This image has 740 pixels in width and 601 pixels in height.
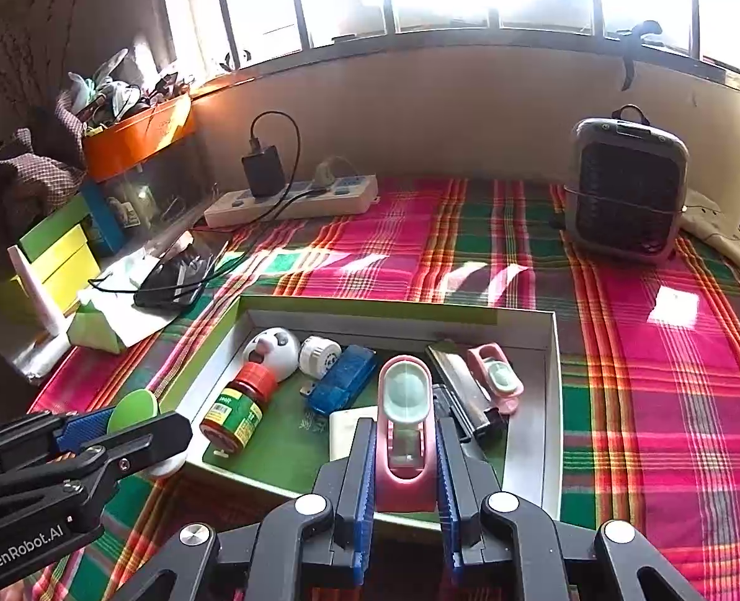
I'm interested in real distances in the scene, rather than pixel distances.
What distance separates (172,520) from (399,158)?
52.2 cm

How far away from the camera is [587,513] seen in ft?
0.498

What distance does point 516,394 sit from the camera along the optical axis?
7.85 inches

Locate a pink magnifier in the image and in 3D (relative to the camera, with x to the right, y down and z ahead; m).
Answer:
(404,414), at (0.010, 0.035, 0.112)

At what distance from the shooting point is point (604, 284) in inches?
11.42

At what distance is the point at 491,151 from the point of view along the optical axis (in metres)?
0.483

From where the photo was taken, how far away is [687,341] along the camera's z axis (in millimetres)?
222

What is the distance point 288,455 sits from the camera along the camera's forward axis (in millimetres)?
216

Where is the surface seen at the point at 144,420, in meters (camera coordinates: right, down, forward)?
(-0.102, 0.050, 0.143)

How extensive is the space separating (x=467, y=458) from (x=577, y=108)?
1.606 feet

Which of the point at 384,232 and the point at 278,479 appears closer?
the point at 278,479

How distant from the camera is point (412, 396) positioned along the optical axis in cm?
11.6

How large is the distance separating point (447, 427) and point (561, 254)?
0.293 m

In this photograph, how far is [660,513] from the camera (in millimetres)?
137

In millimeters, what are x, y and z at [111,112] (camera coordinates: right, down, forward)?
(-436, -322, 472)

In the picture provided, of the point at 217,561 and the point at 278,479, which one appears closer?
the point at 217,561

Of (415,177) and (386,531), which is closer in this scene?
(386,531)

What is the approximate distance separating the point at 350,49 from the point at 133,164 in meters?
0.375
